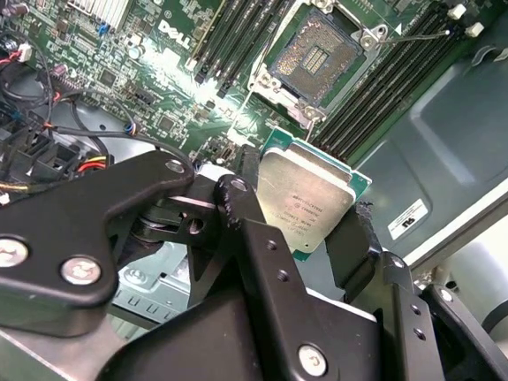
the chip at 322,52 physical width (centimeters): 5.9
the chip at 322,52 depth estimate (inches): 10.8
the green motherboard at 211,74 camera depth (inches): 11.3
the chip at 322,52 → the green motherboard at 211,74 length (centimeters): 9.1
